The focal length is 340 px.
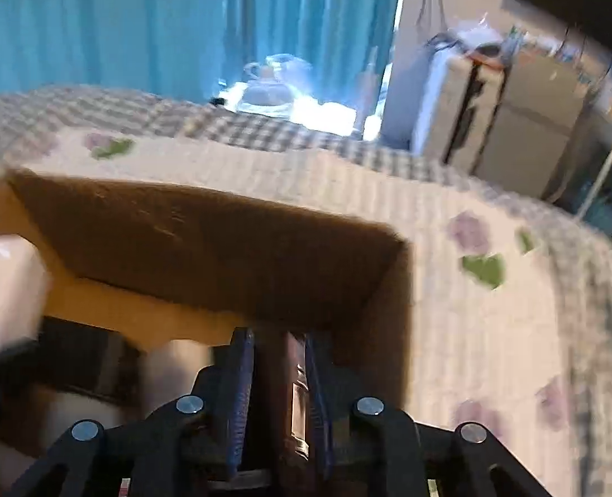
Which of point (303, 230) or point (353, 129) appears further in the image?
point (353, 129)

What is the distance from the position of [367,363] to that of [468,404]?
107mm

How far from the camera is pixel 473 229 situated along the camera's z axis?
0.27 metres

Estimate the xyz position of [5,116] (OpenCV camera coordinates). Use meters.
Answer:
(-0.417, -0.190, 0.319)

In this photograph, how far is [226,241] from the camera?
15.3 cm

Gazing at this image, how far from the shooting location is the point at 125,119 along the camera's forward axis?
1.116ft

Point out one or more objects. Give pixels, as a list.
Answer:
- slim dark-red case [293,395]

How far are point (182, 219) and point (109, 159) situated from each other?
0.712ft

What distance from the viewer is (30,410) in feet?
0.49

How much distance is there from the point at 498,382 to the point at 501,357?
0.02 metres

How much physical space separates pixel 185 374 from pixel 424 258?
0.19 metres

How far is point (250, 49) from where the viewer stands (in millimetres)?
1815

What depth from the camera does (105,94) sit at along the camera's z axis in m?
0.37

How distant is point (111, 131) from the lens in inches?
12.68

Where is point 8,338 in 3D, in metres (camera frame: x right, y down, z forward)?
(-0.094, 0.029, 0.076)

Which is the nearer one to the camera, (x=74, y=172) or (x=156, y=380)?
(x=156, y=380)

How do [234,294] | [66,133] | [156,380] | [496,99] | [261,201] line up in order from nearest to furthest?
[261,201]
[156,380]
[234,294]
[66,133]
[496,99]

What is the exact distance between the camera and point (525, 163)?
1.36m
